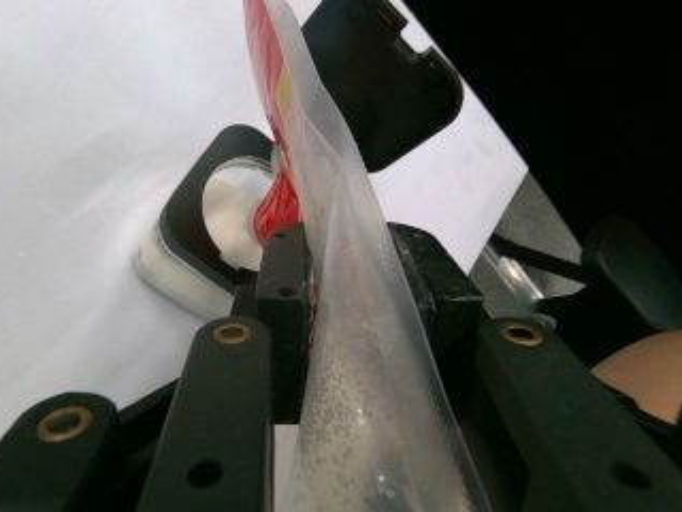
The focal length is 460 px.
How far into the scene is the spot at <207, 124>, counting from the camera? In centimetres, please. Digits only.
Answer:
30
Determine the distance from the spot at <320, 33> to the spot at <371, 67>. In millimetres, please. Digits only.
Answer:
25
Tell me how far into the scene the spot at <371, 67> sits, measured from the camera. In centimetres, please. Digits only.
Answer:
19
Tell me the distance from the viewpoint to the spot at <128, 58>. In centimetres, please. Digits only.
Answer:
28
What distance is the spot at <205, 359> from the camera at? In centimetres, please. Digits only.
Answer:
7
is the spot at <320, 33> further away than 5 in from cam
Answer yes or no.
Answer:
yes
